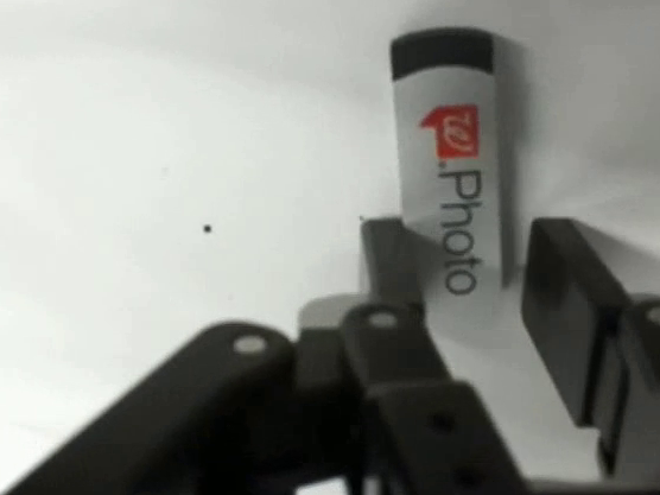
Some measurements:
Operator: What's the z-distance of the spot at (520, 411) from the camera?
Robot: ~7.3 inches.
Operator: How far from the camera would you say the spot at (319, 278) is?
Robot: ~7.1 inches.
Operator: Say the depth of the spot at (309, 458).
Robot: ~4.7 inches.
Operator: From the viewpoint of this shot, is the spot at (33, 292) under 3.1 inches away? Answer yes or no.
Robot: No.
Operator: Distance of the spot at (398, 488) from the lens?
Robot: ~3.5 inches.
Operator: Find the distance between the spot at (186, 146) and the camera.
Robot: ~6.9 inches.
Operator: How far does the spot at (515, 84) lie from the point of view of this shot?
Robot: ~6.3 inches.
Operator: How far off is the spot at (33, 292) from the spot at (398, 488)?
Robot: ~5.0 inches.
